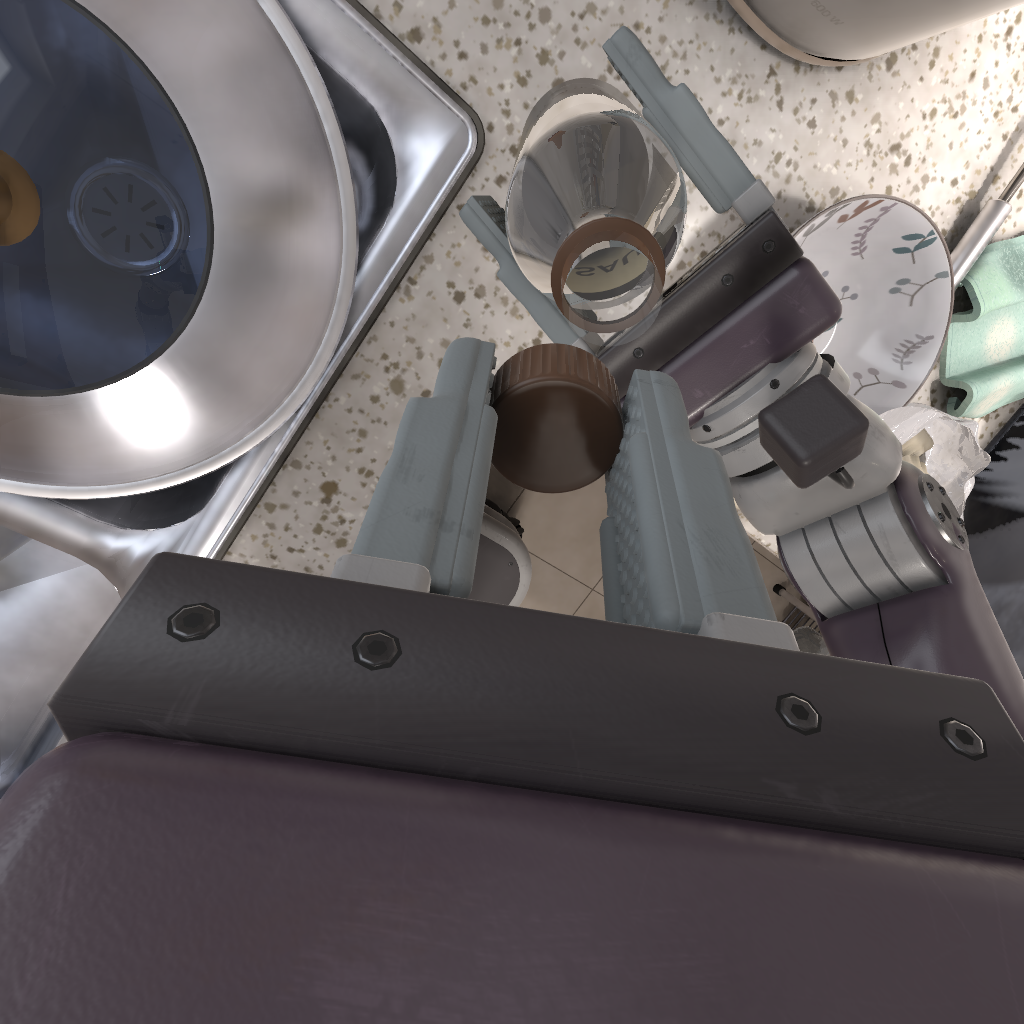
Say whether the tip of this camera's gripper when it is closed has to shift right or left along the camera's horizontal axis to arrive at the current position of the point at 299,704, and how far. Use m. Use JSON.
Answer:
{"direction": "left", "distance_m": 0.029}

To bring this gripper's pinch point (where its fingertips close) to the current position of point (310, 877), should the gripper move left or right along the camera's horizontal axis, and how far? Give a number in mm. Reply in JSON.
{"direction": "left", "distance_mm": 24}

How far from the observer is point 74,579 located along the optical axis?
0.58m

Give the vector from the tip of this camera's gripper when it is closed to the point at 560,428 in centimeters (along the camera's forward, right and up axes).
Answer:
(-1.2, 0.1, -0.7)

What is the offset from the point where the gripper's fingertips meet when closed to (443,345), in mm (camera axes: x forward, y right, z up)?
(261, -55, 84)

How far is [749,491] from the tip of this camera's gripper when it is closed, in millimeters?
160

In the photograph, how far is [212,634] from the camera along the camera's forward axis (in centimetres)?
6.0

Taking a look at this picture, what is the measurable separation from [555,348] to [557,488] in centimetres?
3.2

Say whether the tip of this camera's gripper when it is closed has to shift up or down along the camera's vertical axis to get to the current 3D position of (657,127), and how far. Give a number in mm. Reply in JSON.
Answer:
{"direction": "up", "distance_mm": 119}

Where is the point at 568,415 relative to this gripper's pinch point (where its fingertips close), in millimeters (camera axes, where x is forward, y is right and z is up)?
(-14, 2, -4)

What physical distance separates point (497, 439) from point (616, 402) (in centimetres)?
2.7

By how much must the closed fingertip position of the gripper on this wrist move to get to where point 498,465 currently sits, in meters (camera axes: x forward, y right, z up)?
(-0.005, -0.013, -0.014)

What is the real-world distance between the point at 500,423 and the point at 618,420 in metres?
0.03

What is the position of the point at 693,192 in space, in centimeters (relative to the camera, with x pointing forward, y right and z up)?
(41.9, 12.1, 21.3)

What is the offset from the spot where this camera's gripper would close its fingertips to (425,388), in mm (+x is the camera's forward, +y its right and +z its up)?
(269, -68, 57)

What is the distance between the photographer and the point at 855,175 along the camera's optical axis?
445mm

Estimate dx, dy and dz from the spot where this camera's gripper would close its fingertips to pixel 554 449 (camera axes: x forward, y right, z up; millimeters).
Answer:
(-8, 0, -11)

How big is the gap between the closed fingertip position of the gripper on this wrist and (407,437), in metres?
0.05

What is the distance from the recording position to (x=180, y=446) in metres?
0.37

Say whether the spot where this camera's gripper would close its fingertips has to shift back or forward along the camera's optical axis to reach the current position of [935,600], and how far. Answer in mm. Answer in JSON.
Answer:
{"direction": "forward", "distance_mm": 106}
